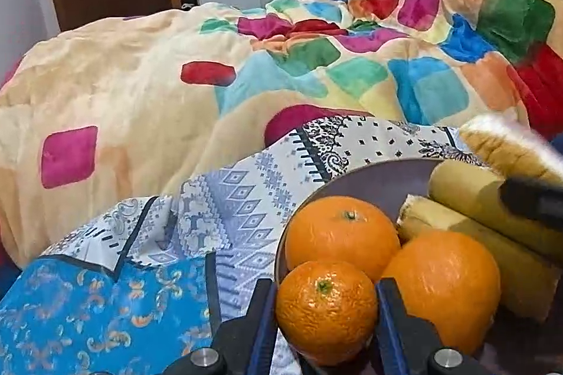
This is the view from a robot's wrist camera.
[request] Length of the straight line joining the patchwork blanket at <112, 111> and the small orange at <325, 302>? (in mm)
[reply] 448 mm
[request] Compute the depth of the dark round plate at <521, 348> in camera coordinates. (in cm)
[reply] 16.7 cm
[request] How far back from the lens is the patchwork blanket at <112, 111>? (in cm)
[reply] 41.4 cm
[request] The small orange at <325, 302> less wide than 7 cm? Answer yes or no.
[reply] Yes
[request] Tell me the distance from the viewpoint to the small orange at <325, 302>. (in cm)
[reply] 10.3 cm
